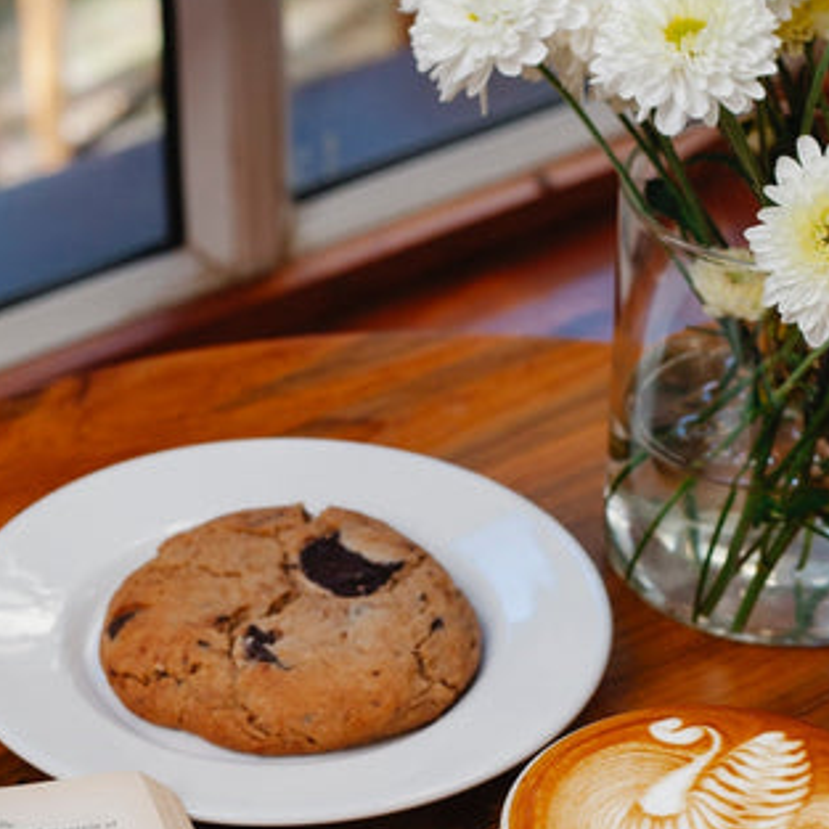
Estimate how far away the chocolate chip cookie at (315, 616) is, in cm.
95.9
